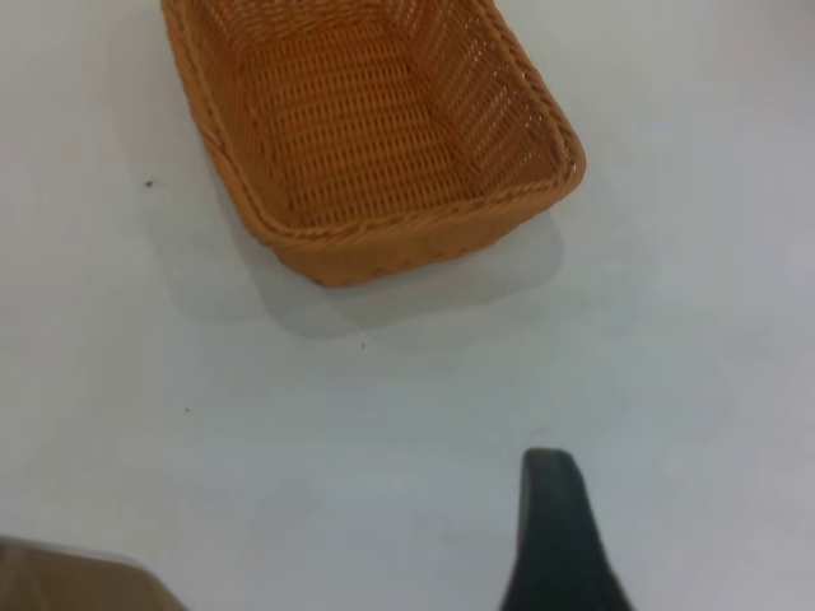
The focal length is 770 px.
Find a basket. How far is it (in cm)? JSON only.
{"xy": [383, 134], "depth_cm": 54.8}
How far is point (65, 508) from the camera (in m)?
0.409
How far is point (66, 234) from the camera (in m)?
0.496
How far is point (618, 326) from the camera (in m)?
0.484
